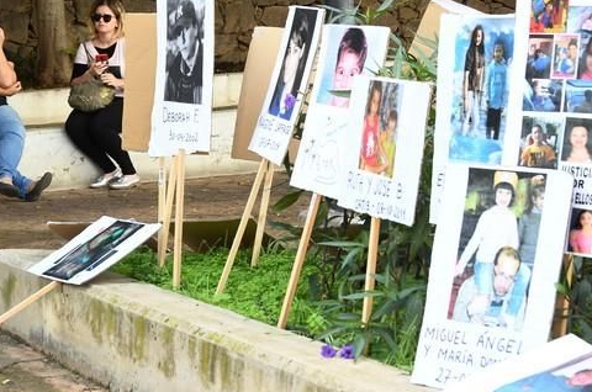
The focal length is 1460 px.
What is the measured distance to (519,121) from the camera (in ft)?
12.1

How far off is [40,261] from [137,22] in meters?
0.99

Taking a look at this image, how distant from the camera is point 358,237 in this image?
15.4ft

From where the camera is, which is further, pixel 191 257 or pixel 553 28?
pixel 191 257

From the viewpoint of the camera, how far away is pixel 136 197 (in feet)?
31.5

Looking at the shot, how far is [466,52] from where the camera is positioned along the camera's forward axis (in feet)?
12.8

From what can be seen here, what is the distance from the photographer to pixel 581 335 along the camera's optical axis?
3721 millimetres

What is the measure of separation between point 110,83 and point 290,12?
484cm

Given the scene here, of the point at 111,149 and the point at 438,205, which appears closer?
the point at 438,205

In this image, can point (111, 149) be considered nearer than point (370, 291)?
No

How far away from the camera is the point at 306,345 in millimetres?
4173

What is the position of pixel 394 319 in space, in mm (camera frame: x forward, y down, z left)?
(4197, 356, -281)

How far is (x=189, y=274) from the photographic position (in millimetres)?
5424

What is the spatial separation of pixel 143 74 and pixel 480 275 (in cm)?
238

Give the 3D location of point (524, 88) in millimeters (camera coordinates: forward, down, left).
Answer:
(3687, -270, -573)

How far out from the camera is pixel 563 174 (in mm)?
3457

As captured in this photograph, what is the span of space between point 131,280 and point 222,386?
42.5 inches

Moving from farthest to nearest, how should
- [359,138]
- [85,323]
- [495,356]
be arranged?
[85,323] → [359,138] → [495,356]

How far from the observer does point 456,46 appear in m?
3.92

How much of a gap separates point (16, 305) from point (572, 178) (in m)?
2.73

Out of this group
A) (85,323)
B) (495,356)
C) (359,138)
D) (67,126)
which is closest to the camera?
(495,356)

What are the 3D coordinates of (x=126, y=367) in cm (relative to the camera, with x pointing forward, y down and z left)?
(483, 57, 56)

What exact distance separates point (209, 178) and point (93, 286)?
568 cm
